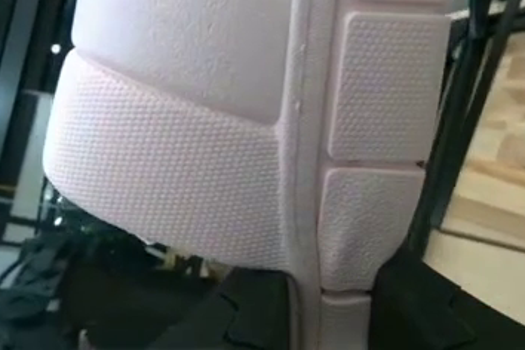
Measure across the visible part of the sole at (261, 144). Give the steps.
Physical size ≈ 6.4 cm
Edge pixels: (55, 101), (422, 178)
Apparent size = √((422 - 55)² + (178 - 101)²) = 375 px
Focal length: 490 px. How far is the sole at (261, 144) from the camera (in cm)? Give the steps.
Depth = focal length × physical size / apparent size = 490 × 6.4 / 375 = 8.4 cm
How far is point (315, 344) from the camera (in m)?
0.092
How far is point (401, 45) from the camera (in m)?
0.077
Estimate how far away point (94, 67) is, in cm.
7.9
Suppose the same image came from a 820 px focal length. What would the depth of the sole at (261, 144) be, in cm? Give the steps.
Depth = focal length × physical size / apparent size = 820 × 6.4 / 375 = 14.0 cm
